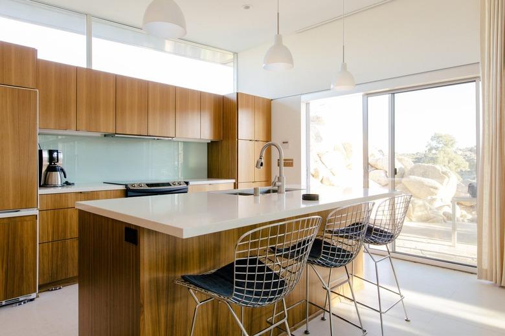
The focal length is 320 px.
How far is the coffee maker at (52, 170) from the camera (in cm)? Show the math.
Opposite edges: (52, 149), (52, 187)
Physical size ≈ 38.5 cm
Size in pixels = 187 - 149 = 38 px
Depth = focal length * physical size / size in pixels = 320 * 38.5 / 38 = 324.2 cm
